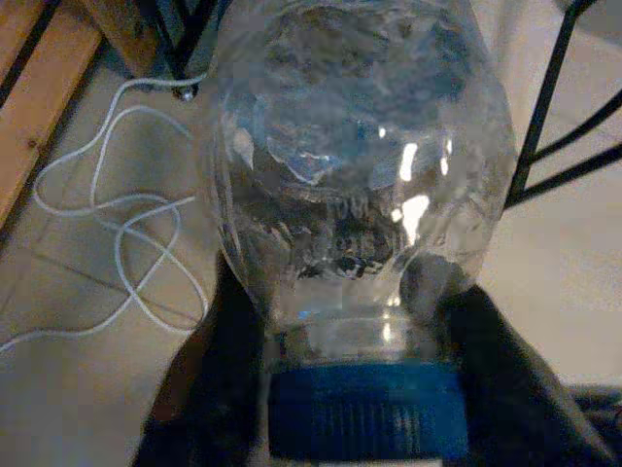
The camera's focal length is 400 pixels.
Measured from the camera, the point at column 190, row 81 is 65 centimeters away.
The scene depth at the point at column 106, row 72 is 67 centimeters.
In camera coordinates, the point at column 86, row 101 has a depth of 66 centimeters.
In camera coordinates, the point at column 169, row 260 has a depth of 63 centimeters.
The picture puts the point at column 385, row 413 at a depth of 6 centimeters.
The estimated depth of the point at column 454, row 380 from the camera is 6 centimeters.
